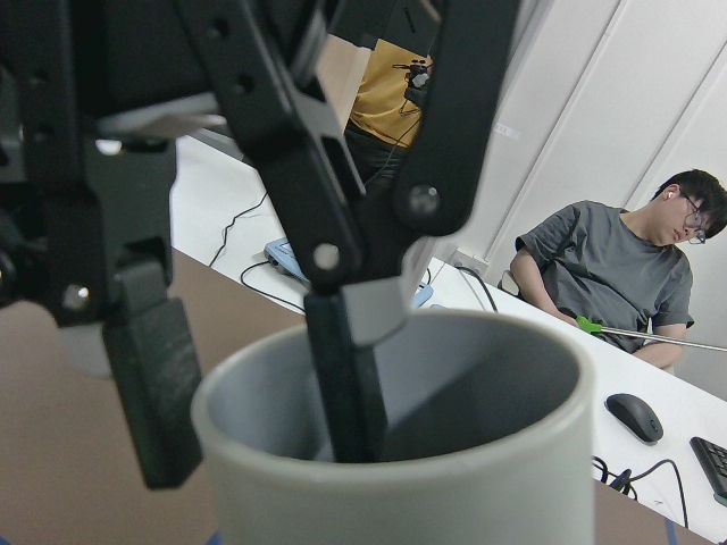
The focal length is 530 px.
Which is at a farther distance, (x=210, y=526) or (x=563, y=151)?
(x=563, y=151)

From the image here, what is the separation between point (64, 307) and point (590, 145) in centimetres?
241.8

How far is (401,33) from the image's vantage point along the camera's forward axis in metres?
1.105

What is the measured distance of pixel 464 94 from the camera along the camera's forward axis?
0.100m

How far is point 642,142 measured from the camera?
2.175m

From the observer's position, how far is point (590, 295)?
160.3cm

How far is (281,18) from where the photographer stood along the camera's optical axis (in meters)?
0.102

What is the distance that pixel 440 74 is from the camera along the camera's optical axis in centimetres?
10.1

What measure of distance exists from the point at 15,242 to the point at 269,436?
8.1 centimetres

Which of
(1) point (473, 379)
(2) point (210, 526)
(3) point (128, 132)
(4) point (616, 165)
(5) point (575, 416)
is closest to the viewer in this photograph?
(5) point (575, 416)

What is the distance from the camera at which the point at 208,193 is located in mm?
1181

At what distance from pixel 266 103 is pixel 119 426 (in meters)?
0.429

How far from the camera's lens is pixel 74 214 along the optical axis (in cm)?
12.1

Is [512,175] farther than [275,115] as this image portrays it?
Yes

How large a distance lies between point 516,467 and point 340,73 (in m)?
1.212

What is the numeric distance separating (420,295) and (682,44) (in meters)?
1.758

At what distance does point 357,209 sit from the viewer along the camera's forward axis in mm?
112

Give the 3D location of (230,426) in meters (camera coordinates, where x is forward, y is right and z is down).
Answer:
(0.128, -0.033, 0.038)

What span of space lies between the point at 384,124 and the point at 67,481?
1.421 meters

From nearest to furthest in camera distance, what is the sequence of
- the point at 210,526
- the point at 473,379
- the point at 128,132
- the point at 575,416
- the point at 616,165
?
the point at 575,416 → the point at 128,132 → the point at 473,379 → the point at 210,526 → the point at 616,165

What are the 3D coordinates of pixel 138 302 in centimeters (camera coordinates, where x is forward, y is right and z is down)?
(12.8, -5.5, 0.8)

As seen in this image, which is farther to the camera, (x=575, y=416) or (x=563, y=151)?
(x=563, y=151)

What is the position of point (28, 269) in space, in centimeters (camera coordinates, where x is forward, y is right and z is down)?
(13.3, -8.5, 0.0)
